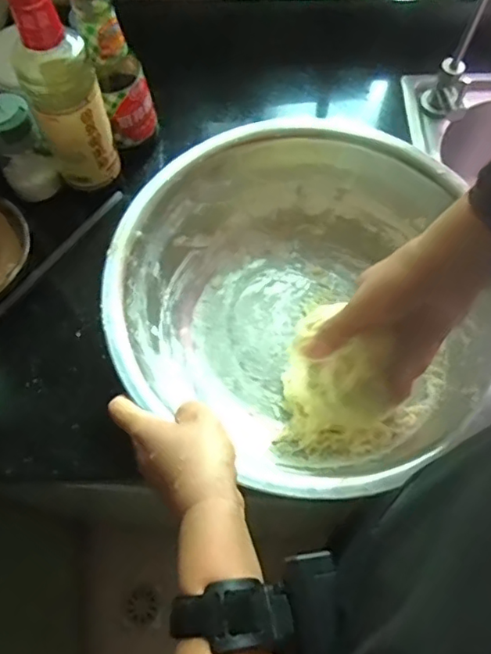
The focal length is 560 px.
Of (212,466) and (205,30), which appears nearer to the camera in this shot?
(212,466)

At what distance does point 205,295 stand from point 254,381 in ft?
0.336

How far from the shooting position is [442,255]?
361 millimetres

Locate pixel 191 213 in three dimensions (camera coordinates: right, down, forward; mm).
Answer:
(-54, -112, 548)

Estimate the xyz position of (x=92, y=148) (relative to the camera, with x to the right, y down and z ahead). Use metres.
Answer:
(-0.152, -0.177, 0.545)

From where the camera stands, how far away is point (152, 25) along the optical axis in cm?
71.7

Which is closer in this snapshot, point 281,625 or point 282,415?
point 281,625

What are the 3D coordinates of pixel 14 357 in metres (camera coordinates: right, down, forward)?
(-0.228, 0.030, 0.546)

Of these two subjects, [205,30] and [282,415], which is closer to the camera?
[282,415]

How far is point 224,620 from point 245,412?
0.720ft

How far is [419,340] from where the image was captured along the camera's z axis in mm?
415

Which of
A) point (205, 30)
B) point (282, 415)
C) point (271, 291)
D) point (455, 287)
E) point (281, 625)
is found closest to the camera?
point (281, 625)

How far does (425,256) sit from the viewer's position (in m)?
0.368

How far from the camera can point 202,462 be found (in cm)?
36.5

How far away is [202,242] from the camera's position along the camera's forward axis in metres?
0.570

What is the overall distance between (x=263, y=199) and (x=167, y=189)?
116mm

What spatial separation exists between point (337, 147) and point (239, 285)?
0.166 meters

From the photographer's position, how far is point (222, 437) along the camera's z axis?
0.389 metres

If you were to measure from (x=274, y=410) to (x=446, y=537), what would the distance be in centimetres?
27.5

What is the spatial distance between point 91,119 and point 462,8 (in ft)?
1.561

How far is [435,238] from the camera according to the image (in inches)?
14.25

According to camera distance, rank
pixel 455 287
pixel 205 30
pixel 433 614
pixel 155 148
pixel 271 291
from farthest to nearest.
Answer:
pixel 205 30 → pixel 155 148 → pixel 271 291 → pixel 455 287 → pixel 433 614

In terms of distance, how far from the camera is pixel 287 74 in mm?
759
